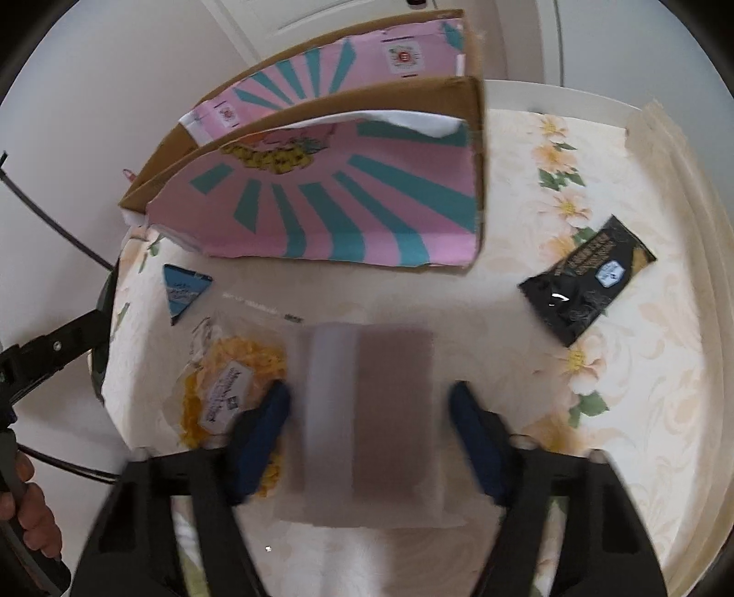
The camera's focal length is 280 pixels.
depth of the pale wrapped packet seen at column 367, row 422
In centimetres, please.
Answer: 10.0 centimetres
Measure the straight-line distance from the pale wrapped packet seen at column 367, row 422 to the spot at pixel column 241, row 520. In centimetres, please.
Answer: 11.4 centimetres
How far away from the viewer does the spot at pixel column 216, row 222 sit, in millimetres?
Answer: 173 millimetres
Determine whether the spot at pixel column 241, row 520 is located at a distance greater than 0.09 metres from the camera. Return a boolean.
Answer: True
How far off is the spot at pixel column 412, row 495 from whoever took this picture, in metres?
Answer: 0.089 metres
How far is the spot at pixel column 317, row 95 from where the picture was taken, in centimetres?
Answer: 21.1 centimetres
